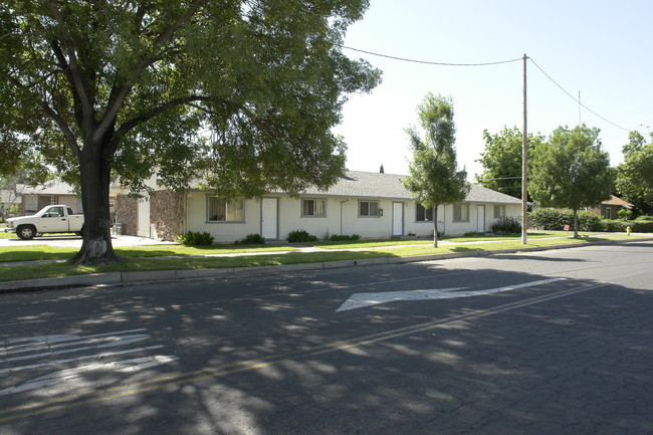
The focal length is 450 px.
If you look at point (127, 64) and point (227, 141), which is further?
point (227, 141)

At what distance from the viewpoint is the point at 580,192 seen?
2819cm

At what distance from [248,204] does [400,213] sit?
10585 millimetres

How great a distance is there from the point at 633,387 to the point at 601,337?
1904 millimetres

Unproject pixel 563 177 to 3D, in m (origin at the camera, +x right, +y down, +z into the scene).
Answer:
(14.97, -2.54, 28.55)

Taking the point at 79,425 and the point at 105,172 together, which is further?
the point at 105,172

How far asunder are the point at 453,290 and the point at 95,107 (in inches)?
524

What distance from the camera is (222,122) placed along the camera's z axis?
13641mm

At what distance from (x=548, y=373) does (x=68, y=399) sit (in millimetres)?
4709

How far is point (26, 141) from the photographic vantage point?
15.1 meters

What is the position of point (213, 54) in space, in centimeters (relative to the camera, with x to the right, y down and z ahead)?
(-255, -368, 1020)

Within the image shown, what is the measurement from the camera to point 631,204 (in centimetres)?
5822

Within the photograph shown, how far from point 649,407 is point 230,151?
12.1 metres

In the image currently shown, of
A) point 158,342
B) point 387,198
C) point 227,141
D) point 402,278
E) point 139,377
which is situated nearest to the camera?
point 139,377

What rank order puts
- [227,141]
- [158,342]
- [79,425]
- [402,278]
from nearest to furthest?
[79,425], [158,342], [402,278], [227,141]

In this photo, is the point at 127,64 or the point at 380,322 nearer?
the point at 380,322

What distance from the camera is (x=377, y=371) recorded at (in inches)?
188

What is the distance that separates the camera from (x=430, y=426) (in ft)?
11.6

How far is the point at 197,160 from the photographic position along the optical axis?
15.3 meters

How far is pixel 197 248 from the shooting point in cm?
1873

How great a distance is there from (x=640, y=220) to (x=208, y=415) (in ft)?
172

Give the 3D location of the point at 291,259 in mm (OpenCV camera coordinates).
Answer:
(-1128, 1373, 14680)

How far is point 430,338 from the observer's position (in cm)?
601
